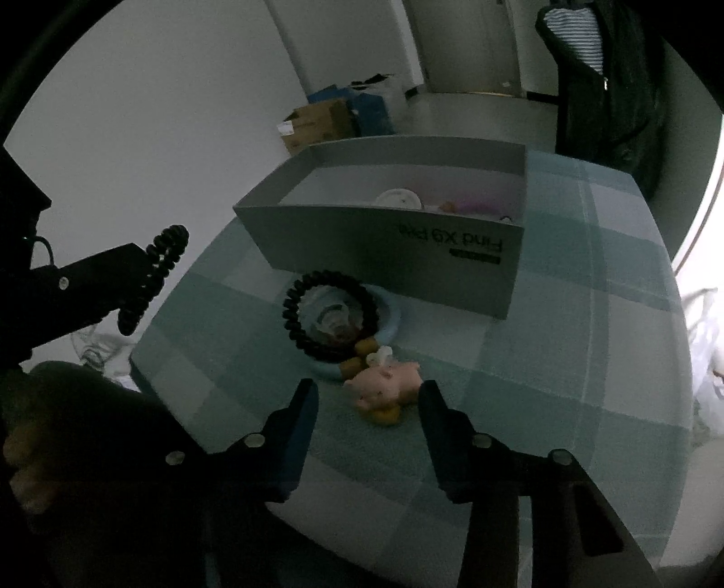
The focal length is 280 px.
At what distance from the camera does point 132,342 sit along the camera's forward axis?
27.71 inches

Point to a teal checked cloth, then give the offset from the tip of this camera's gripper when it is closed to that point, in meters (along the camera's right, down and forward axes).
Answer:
(565, 362), offset (0.093, -0.014, -0.020)

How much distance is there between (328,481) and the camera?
108 millimetres

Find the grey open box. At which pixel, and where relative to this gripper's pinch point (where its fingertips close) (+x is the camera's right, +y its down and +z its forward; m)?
(385, 244), offset (0.007, -0.069, 0.000)

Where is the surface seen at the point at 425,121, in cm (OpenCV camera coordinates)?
(32.3, -110.5, 129.9)

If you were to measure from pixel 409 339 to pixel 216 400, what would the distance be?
0.396ft

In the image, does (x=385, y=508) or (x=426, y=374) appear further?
(x=426, y=374)

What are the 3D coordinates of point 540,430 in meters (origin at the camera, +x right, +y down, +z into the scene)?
(0.074, 0.050, 0.096)

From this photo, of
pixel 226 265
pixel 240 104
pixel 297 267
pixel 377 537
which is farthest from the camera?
pixel 240 104

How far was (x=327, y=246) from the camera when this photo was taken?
0.494 ft

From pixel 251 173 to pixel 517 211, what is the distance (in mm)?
1065

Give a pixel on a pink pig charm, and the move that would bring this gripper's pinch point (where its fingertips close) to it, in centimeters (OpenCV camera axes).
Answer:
(385, 385), offset (0.6, -0.8, -1.9)

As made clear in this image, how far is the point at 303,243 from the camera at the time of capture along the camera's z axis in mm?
159

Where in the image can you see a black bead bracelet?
(331, 317)

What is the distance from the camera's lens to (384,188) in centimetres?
20.5

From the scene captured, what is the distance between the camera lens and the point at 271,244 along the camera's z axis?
178mm

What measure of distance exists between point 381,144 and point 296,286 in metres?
0.122

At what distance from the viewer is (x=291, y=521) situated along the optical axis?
0.099 m

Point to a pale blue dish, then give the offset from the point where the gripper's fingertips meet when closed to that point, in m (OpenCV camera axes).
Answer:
(394, 317), offset (0.012, -0.035, 0.012)

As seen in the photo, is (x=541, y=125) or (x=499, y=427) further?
(x=541, y=125)

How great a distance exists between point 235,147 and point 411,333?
41.74 inches

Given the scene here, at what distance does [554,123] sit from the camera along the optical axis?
1.059m
